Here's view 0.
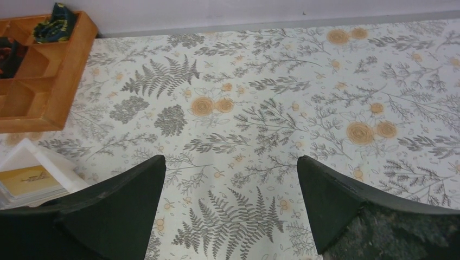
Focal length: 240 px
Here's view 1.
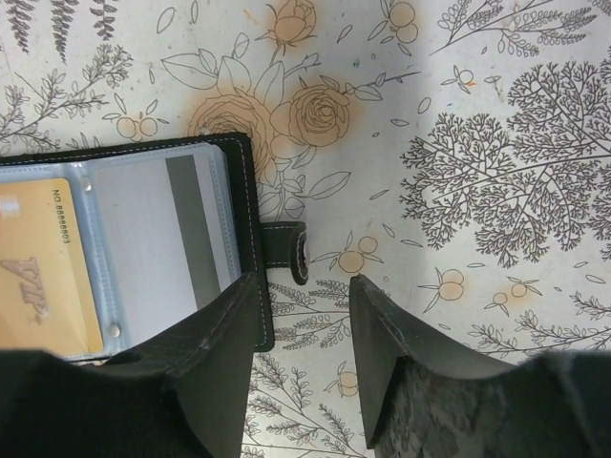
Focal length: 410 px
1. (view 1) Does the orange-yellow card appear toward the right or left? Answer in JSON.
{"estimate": "left"}
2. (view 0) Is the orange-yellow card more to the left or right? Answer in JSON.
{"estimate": "left"}
